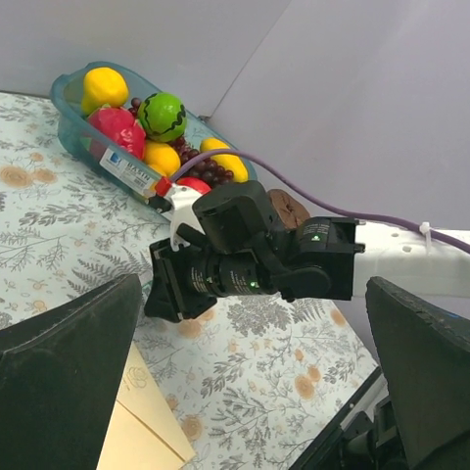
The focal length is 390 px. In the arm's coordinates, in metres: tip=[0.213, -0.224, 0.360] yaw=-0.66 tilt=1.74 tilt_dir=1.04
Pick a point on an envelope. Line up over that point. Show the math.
Envelope: pixel (144, 438)
Where the gripper would land: below the picture
Error right in the picture ~ 0.099 m
Error up in the picture ~ 0.086 m
Picture right, in the arm's axes = (cos(yaw), sin(yaw)) = (cos(-0.66), sin(-0.66)) = (0.790, -0.613)
Picture up, in the arm's axes = (-sin(yaw), cos(yaw)) = (0.613, 0.790)
Move = error right * picture right + error up * picture up = 0.099 * (0.790, -0.613) + 0.086 * (0.613, 0.790) = (0.131, 0.007) m
New position = tip + move = (0.213, -0.224) + (0.131, 0.007) = (0.344, -0.217) m
Length of the move = sqrt(0.131**2 + 0.007**2) = 0.131 m
Lined up before the move (within 0.02 m)? 0.131 >= 0.02, so no
